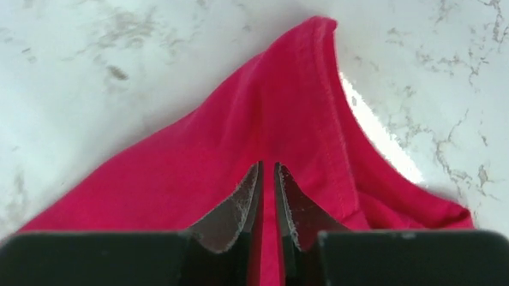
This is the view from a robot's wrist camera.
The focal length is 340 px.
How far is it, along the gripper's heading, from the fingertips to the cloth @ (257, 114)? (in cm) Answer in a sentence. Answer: In the pointing direction, the distance still to close between the jaws and the cloth @ (257, 114) is 4.4 cm.
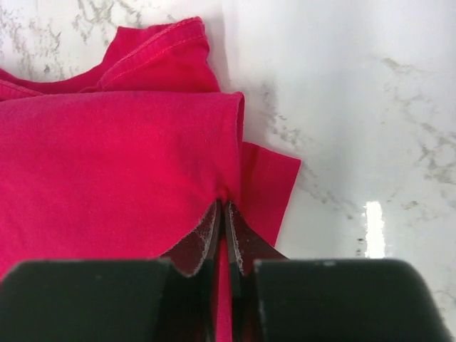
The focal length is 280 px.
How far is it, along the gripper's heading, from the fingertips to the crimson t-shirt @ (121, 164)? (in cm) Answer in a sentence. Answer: In the pointing direction, the distance still to close between the jaws and the crimson t-shirt @ (121, 164) is 2.2 cm.
